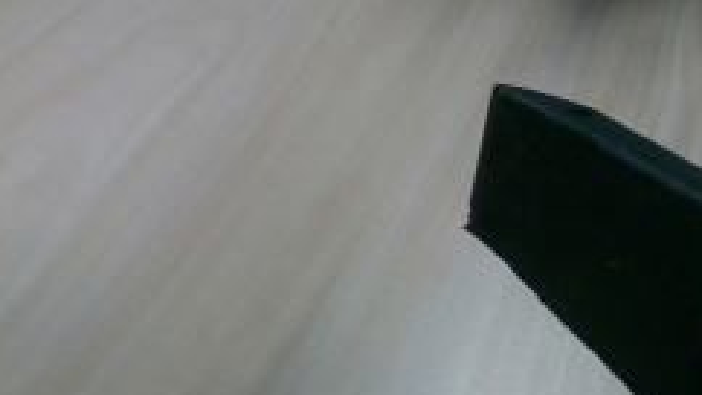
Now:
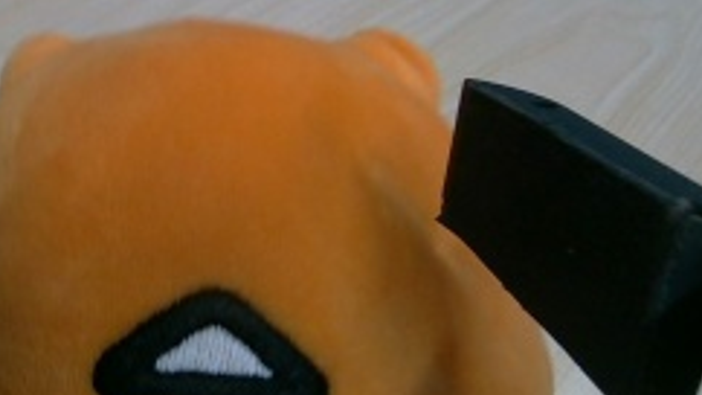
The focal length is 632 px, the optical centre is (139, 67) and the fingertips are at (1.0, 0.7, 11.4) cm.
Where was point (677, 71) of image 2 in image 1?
[227, 74]
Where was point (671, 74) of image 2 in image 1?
[220, 78]
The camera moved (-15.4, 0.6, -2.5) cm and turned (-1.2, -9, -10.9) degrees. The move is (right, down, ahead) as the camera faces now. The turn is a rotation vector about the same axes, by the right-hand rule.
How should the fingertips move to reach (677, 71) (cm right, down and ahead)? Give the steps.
Same point in image 1: (227, 74)
Lens distortion: small
With the camera's turn undone = (227, 74) rotated by (1.2, 9, 10.9) degrees = (329, 88)
Disparity in x = 329 − 677 = -348 px
Pixels from centre = 329 − 139 = 190 px
Depth = (focal length × move right − pixels from centre × move ahead) / disparity = (632 × (-15.4) − 190 × (-2.5)) / (-348) = (-9732.8 − (-475)) / (-348) = -9257.8 / (-348) = 26.6 cm
Right of the camera ≈ 22.9 cm
Down from the camera ≈ 0.2 cm
Offset = (right, down, depth) − fingertips = (22.9, 0.2, 26.6) − (1.0, 0.7, 11.4) = (21.9, -0.5, 15.2) cm
Would closing now pinch that exact spot? no
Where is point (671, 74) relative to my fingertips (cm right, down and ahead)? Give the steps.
Same point in image 1: (220, 78)
Lens distortion: small
With the camera's turn undone = (220, 78) rotated by (1.2, 9, 10.9) degrees = (321, 90)
Disparity in x = 321 − 671 = -350 px
Pixels from centre = 321 − 139 = 182 px
Depth = (focal length × move right − pixels from centre × move ahead) / disparity = (632 × (-15.4) − 182 × (-2.5)) / (-350) = (-9732.8 − (-455)) / (-350) = -9277.8 / (-350) = 26.5 cm
Right of the camera ≈ 22.6 cm
Down from the camera ≈ 0.3 cm
Offset = (right, down, depth) − fingertips = (22.6, 0.3, 26.5) − (1.0, 0.7, 11.4) = (21.6, -0.4, 15.1) cm
Would closing now pinch that exact spot? no
